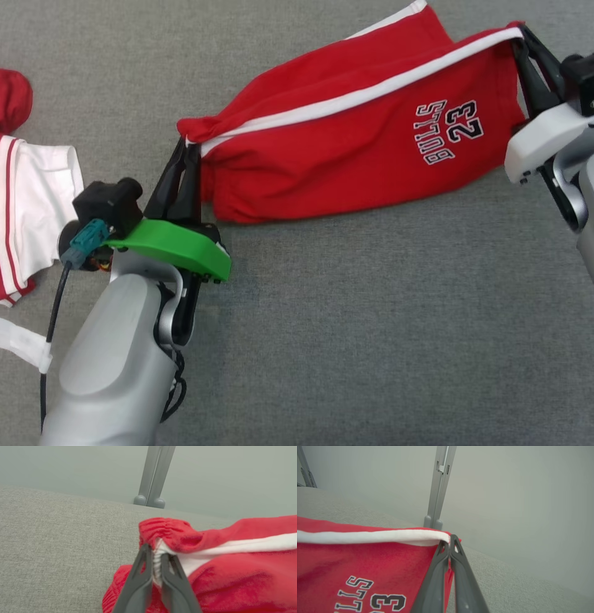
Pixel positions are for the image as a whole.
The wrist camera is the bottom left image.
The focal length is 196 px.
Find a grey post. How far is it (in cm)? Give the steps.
Position in the image: (160, 454)
Endpoints: (147, 449), (172, 455)
Apparent span = √((172 − 147)² + (455 − 449)²) = 26 px
Physical span ≈ 7.5 cm
Distance = focal length × physical span ÷ apparent span = 196 × 7.5 ÷ 26 = 56.5 cm
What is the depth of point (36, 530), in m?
0.217
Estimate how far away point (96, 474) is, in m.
0.580
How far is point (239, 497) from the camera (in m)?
0.674
